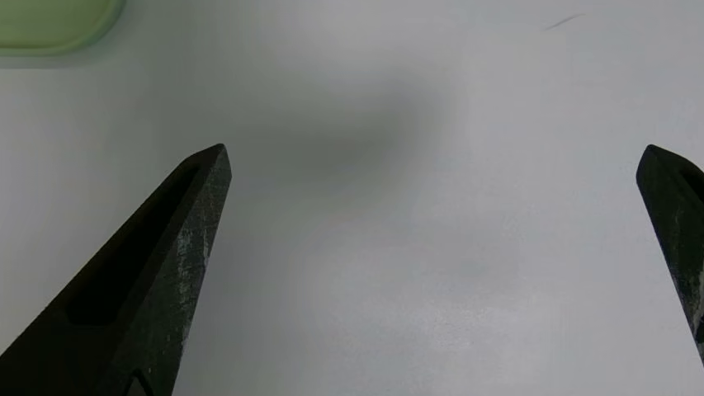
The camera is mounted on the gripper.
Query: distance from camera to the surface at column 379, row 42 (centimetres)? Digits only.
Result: 24.5
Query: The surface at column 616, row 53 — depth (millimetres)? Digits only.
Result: 247
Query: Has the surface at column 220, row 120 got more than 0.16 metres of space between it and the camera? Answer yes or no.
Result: Yes.
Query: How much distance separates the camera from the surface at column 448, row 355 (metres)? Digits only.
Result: 0.256
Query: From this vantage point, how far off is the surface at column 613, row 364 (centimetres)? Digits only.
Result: 25.7
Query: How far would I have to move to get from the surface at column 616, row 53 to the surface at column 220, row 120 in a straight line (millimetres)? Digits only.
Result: 189
